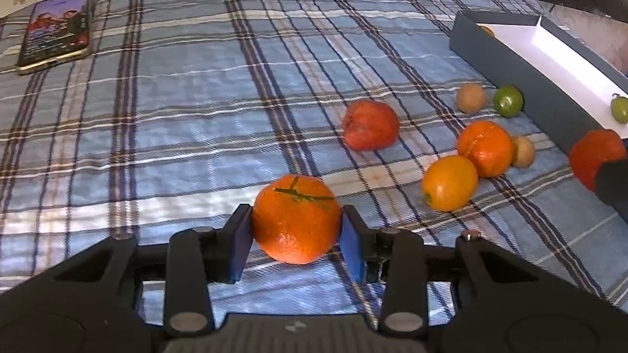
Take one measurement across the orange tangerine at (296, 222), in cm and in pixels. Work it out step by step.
True span: about 3.6 cm
Opposite edges: (296, 174), (296, 264)
Span in pixels = 264 - 174 = 90 px
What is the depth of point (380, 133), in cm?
21.6
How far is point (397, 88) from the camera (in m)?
0.283
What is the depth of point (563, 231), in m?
0.180
